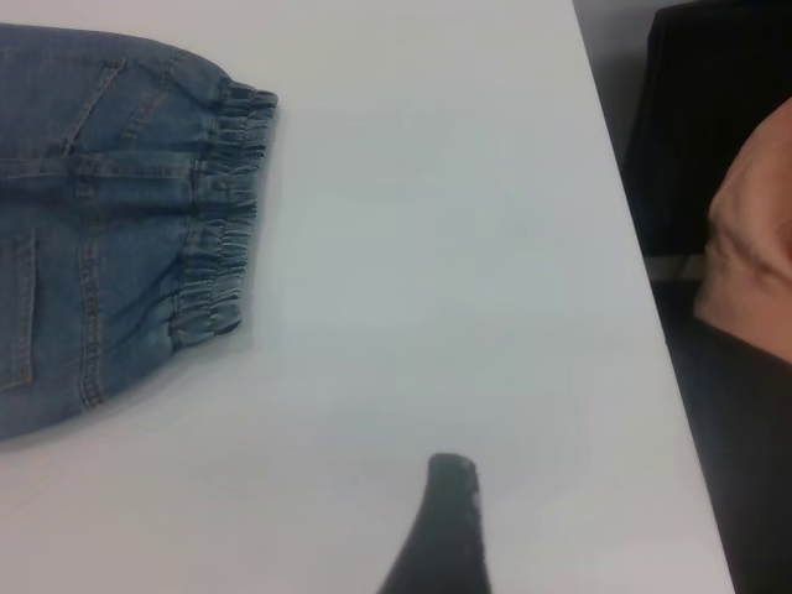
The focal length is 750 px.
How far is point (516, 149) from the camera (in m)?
0.523
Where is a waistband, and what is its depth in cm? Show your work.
Location: (222, 210)
Endpoints: (194, 213), (252, 222)
Apparent span = sqrt((252 - 194)**2 + (222 - 213)**2) = 59 px
Real span ~ 3.9 cm
Distance = focal length * real span / apparent span = 750 * 3.9 / 59 = 49.6 cm
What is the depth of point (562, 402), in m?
0.422
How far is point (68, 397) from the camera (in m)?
0.430
